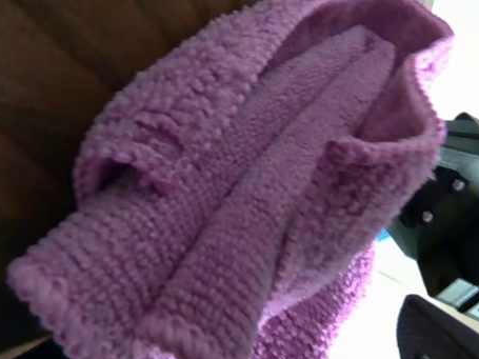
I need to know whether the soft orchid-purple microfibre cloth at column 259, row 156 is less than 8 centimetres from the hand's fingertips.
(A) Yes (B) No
A
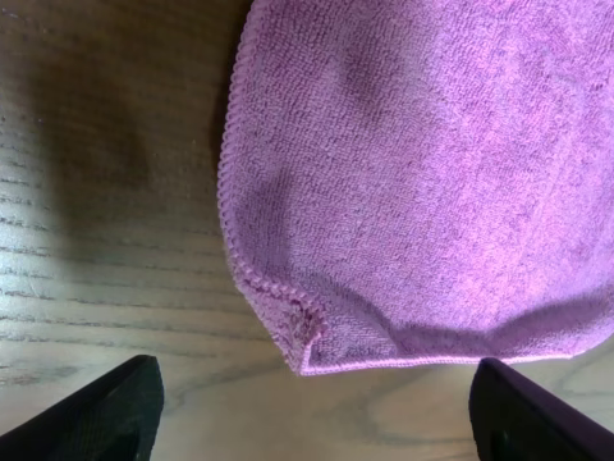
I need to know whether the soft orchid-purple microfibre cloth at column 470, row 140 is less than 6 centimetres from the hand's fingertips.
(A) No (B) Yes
A
